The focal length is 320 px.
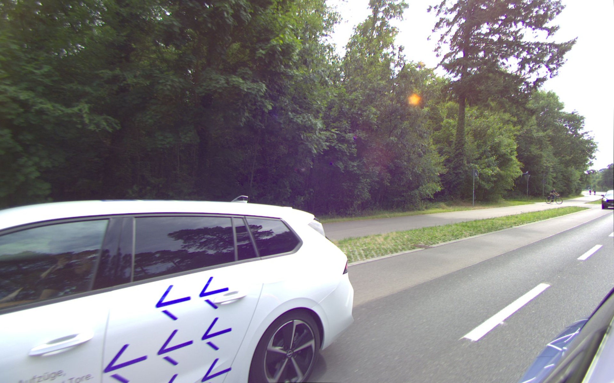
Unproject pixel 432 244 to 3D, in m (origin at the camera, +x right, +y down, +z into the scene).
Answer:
(3.71, 1.56, 9.06)

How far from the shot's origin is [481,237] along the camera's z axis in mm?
10366

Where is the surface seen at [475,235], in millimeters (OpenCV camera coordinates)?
(5889, 1570, 10868)

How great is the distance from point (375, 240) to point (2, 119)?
35.8ft

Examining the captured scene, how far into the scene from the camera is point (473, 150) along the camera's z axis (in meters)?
28.9

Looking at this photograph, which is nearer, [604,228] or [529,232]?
[529,232]

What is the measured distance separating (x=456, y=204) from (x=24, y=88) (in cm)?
2792

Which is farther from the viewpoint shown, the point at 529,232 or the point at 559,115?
the point at 559,115

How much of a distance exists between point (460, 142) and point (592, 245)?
20.7 metres

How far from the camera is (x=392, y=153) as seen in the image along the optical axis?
19.1 meters

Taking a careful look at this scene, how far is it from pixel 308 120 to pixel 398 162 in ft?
29.8

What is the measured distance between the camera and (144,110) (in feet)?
31.6

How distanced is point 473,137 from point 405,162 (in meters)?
16.1

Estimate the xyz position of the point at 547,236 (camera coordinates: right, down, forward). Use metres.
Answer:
(8.03, 1.56, 10.43)

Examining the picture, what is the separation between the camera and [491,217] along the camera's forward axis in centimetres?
1673

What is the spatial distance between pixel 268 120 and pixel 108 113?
202 inches

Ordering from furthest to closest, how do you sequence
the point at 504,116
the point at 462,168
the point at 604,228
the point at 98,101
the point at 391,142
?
the point at 504,116
the point at 462,168
the point at 391,142
the point at 604,228
the point at 98,101

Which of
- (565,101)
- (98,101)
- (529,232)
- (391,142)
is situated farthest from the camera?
(565,101)

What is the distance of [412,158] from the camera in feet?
61.9

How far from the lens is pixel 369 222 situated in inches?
542

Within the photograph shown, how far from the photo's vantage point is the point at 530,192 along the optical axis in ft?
159

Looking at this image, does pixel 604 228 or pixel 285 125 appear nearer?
pixel 285 125

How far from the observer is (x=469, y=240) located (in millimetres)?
9701
